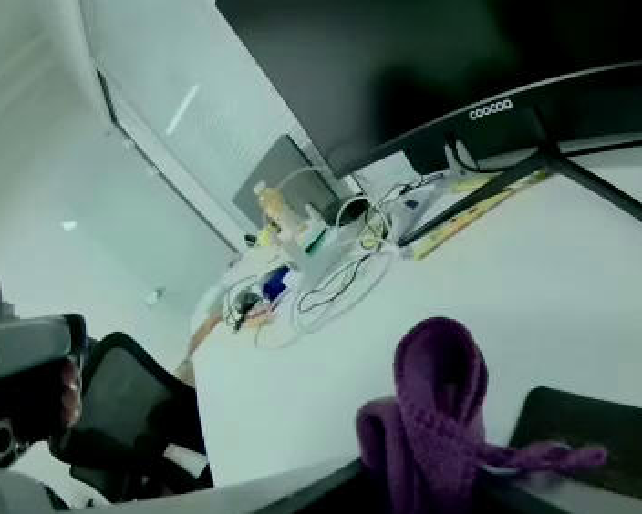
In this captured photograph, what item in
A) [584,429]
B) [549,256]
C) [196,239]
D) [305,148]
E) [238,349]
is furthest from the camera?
[196,239]

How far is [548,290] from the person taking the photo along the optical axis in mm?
154

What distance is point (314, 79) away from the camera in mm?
367

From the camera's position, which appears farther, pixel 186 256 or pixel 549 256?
pixel 186 256

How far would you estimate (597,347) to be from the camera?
99 mm

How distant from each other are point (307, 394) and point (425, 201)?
1.086 feet

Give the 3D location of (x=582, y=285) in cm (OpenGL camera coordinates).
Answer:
(17.7, -1.0, -13.5)

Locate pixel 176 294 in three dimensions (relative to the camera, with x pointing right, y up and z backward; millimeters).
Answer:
(-1462, -316, -2802)

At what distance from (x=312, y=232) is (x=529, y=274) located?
0.440 meters

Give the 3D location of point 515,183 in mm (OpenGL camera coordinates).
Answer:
(231, 106, -292)

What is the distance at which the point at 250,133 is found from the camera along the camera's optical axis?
92.6 centimetres

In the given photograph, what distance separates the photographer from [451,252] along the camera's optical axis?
280mm

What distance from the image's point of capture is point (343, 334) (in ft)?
1.011

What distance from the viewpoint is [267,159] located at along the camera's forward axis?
90.2 cm

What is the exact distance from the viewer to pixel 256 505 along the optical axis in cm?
5.8

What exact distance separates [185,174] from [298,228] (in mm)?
1647

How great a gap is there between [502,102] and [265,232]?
3.648 ft

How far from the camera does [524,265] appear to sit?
0.622 ft

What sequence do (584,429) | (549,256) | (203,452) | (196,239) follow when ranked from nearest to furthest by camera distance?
(584,429), (549,256), (203,452), (196,239)

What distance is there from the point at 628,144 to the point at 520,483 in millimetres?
388

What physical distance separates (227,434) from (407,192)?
0.460 m

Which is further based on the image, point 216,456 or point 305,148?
point 305,148

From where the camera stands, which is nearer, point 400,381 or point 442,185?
point 400,381
